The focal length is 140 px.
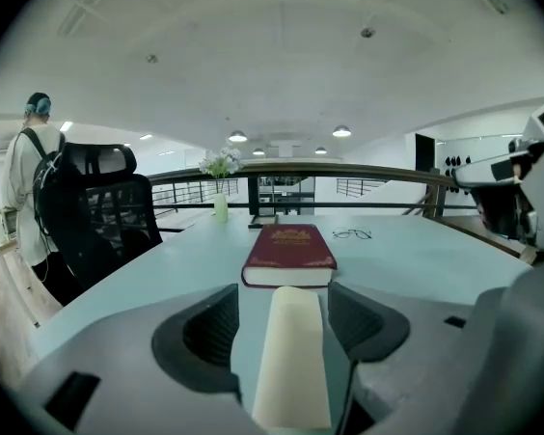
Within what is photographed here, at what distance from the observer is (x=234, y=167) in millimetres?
523

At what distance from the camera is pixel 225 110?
3.60 meters

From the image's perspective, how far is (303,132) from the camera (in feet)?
16.68

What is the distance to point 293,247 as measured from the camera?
0.945ft

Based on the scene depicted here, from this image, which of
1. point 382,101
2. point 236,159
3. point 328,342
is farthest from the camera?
point 382,101

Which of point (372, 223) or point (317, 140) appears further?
point (317, 140)

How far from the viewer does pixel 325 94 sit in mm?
2871

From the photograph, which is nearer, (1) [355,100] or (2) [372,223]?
(2) [372,223]

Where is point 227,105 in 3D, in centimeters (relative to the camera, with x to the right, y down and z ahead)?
(-129.0, -311.8, 340.7)

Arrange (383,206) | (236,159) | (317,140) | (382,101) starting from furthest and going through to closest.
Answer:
(317,140) → (382,101) → (383,206) → (236,159)

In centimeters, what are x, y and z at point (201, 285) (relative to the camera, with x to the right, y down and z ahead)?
(-13.2, 12.5, 24.4)

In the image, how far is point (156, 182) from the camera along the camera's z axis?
0.84 metres

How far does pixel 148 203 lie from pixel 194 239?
412mm

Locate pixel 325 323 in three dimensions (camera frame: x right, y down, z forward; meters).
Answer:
(0.068, 0.140, 0.159)

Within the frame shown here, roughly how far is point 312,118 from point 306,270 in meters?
5.20

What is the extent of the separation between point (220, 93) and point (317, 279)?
437.3 cm

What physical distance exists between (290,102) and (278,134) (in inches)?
76.88

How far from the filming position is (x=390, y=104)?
8.014 feet

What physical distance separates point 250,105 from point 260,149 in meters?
2.27

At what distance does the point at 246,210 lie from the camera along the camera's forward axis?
86.2 cm

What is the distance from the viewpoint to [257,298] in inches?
8.49

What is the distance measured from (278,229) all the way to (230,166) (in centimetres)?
30.2

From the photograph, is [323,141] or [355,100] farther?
[323,141]
